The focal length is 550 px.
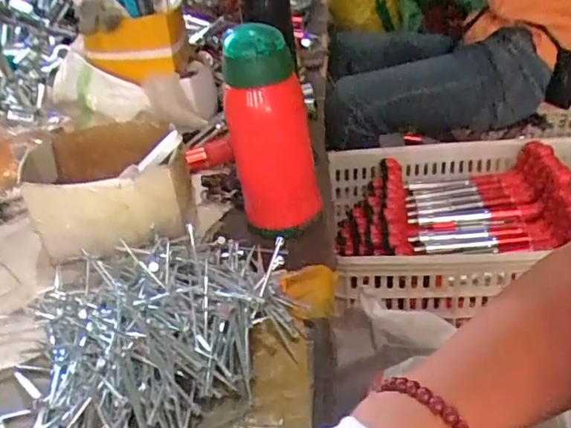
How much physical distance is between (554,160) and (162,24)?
35.17 inches

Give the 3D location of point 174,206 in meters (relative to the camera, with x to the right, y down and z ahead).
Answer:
(-0.115, -0.008, 0.573)

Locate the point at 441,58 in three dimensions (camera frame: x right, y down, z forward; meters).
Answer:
(0.387, -0.387, 1.376)

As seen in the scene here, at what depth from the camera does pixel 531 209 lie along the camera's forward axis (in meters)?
1.161

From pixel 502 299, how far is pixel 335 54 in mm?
2144

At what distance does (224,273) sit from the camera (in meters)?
0.470

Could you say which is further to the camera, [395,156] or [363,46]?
[363,46]

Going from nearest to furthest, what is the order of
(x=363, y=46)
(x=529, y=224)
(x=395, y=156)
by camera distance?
(x=529, y=224) < (x=395, y=156) < (x=363, y=46)

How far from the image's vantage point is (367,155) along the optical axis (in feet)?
4.373

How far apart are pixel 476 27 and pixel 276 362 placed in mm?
1208

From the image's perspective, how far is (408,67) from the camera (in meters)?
1.330

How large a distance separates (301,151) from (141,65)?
0.322 m

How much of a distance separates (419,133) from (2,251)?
4.216ft

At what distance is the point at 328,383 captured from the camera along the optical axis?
42.5 cm

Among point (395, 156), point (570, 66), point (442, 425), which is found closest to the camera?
point (442, 425)

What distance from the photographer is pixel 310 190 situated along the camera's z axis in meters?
0.594

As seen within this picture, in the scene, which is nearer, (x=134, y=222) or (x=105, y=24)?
(x=134, y=222)

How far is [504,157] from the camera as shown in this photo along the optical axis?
1.314 meters

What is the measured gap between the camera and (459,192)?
1270 millimetres

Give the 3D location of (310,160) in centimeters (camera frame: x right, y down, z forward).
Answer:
(2.5, -5.5, 56.4)

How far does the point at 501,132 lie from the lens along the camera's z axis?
1605 mm

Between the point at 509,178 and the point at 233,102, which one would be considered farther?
the point at 509,178

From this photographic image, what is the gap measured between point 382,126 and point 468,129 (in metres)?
0.256
